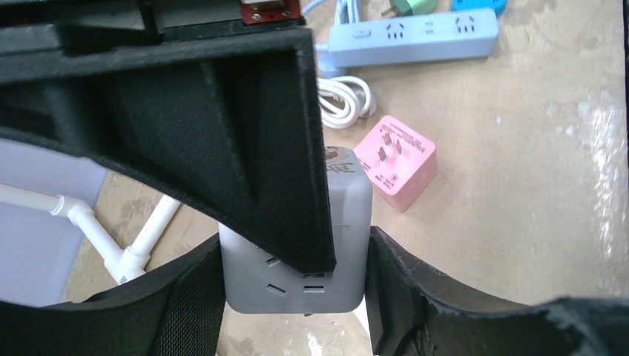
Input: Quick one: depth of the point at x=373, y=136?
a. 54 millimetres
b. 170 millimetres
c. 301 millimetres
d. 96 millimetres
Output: c
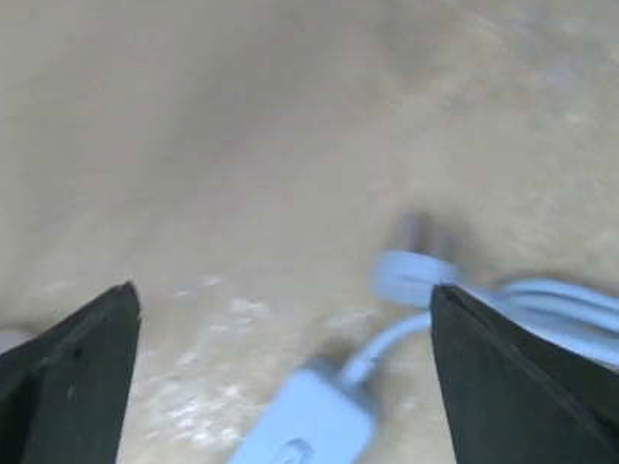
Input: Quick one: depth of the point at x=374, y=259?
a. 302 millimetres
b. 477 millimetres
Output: a
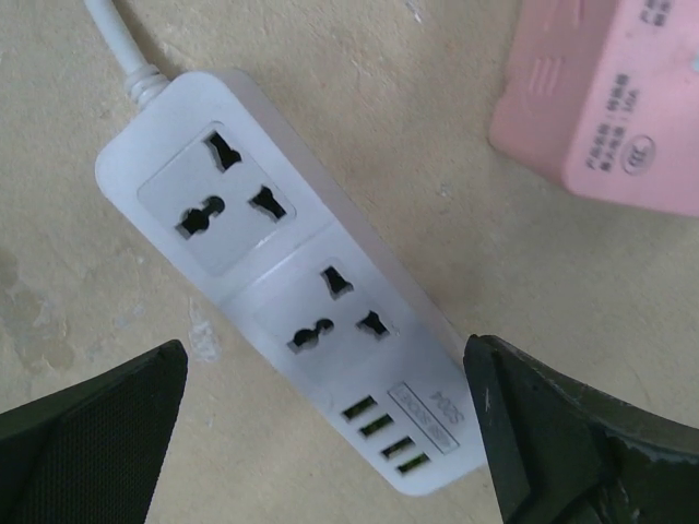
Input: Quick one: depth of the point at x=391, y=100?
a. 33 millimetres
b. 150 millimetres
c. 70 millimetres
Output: b
